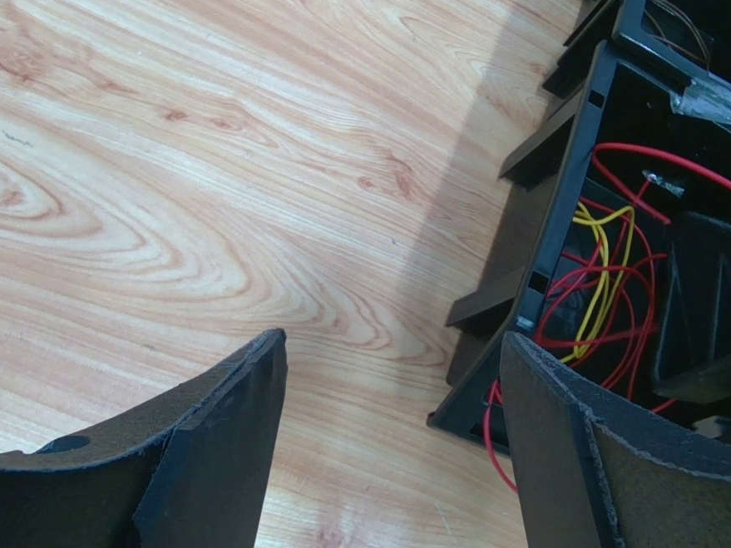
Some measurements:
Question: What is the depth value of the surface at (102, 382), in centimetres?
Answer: Approximately 22.6 cm

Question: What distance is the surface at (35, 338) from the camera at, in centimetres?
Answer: Approximately 22.5 cm

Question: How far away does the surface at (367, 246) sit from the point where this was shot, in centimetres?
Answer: Approximately 26.8 cm

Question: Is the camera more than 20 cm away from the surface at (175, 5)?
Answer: Yes

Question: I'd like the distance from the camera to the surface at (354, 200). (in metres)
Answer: Approximately 0.273 m

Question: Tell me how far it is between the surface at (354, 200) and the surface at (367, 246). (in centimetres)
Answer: Approximately 2.4 cm

